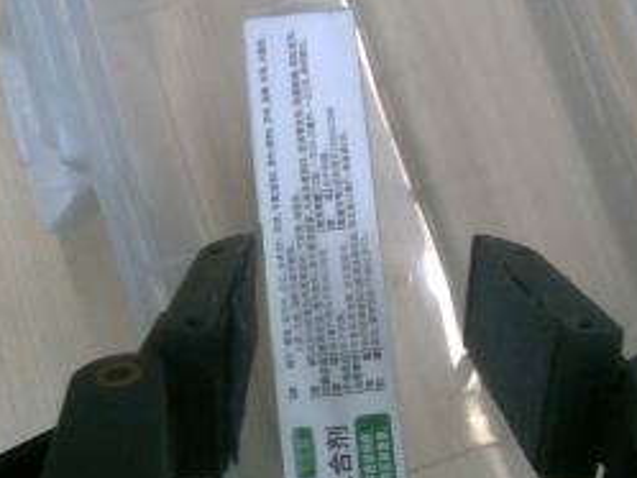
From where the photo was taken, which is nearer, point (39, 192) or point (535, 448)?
point (535, 448)

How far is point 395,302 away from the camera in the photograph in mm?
222

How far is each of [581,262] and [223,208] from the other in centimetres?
14.6

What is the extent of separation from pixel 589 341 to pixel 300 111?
0.270 ft

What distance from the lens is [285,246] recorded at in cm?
12.7

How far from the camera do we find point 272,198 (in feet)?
0.421

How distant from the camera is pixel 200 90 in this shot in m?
0.230

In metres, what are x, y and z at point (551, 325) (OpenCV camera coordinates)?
(0.031, 0.012, 0.075)

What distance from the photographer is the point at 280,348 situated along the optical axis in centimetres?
12.5

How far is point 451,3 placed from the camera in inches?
9.26

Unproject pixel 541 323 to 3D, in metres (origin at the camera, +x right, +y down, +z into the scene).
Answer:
(0.031, 0.012, 0.078)

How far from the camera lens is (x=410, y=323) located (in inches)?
8.70

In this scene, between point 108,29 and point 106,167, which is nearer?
point 106,167

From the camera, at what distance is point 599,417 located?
0.074 m

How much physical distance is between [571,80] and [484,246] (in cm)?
16.9

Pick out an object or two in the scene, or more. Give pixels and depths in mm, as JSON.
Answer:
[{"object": "carton", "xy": [313, 175], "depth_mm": 128}]

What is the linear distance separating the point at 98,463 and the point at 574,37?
0.246 meters

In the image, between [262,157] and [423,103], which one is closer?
[262,157]
